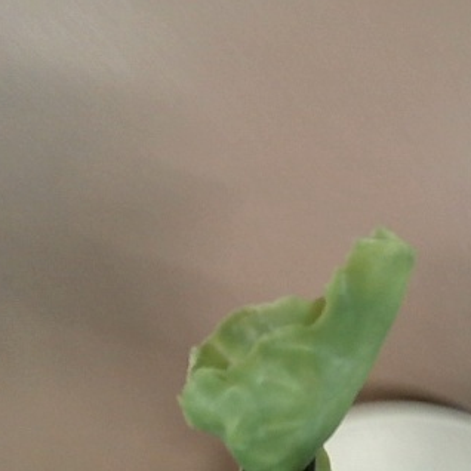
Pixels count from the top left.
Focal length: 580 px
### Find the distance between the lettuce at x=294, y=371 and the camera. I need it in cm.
14.5 cm

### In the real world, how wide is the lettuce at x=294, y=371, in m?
0.036 m

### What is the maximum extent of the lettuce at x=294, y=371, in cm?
6.9 cm

